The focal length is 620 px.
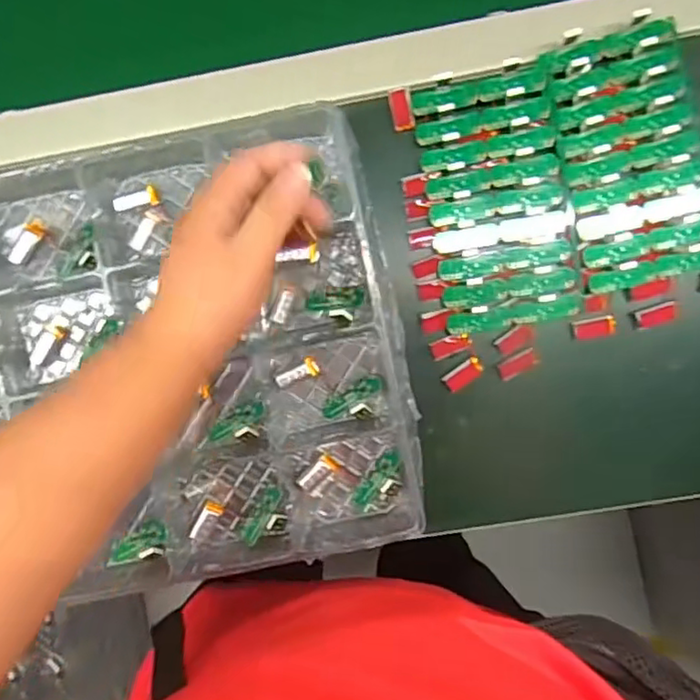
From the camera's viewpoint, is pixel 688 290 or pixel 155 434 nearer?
pixel 155 434

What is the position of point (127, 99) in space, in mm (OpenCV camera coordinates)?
(-185, -208, 516)

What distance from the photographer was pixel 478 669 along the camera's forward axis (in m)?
0.273

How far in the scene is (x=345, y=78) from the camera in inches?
19.81

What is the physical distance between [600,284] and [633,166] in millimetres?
89

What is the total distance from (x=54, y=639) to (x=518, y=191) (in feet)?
3.409

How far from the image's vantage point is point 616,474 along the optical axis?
0.517m

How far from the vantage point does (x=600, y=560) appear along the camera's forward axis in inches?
44.20

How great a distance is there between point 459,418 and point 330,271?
0.157 meters

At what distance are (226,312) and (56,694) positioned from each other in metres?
1.024

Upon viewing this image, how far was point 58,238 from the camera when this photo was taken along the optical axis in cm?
46.2

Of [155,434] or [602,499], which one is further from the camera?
[602,499]

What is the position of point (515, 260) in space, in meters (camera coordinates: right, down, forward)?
(0.124, -0.067, 0.465)

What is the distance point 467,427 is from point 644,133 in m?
0.255

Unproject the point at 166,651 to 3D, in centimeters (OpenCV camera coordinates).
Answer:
(-12.4, 20.3, 41.8)

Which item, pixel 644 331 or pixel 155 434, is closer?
pixel 155 434

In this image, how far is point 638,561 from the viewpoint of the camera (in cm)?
122.4

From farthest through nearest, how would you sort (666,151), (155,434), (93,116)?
(93,116) → (666,151) → (155,434)

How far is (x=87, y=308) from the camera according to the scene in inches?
18.46

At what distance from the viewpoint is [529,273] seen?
0.466 metres

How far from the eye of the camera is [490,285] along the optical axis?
47.2 centimetres

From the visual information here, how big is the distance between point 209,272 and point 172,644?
0.272m

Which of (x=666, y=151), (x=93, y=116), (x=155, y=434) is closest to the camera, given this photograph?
(x=155, y=434)
